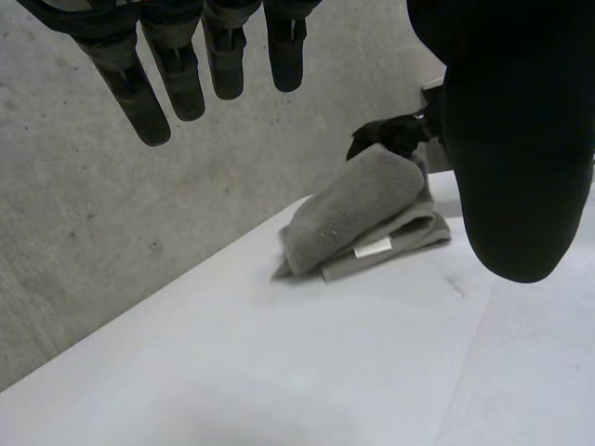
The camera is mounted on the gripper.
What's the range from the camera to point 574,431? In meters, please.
0.197
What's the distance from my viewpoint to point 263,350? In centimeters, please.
36.3
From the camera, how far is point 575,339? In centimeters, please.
25.2
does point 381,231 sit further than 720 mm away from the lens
Nope.
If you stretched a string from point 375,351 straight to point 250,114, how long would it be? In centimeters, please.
68.3
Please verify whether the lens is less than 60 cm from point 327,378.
Yep.
